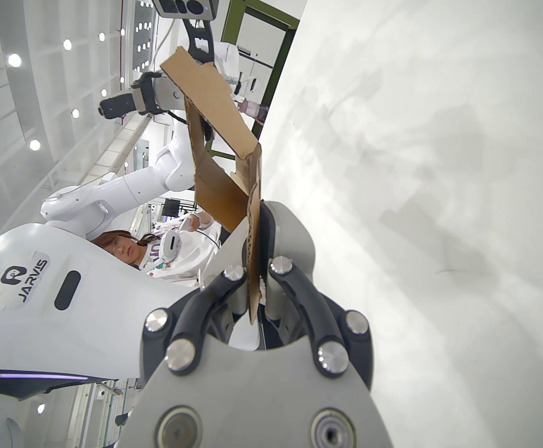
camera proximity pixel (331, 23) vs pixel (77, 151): pixel (331, 23)
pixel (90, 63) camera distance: 468 cm
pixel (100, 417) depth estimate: 350 cm
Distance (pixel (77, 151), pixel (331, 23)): 683 cm
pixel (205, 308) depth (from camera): 7 cm
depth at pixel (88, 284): 35 cm
